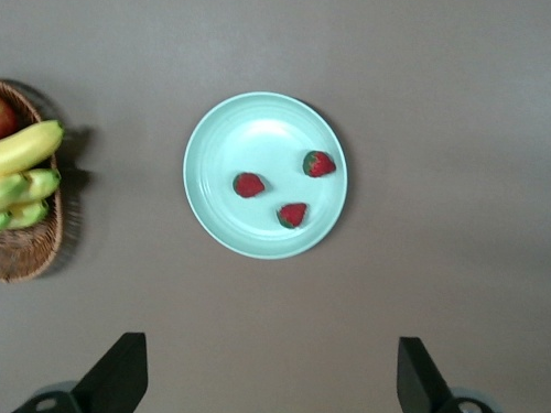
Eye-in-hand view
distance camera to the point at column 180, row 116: 0.538 meters
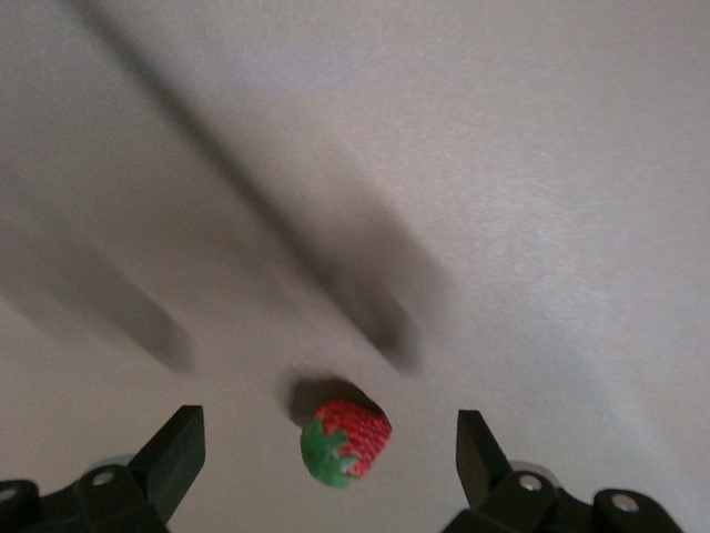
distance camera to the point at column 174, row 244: 0.153 meters
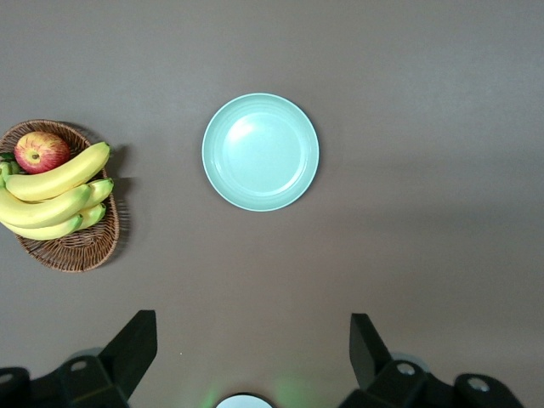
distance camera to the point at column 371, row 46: 0.534 meters
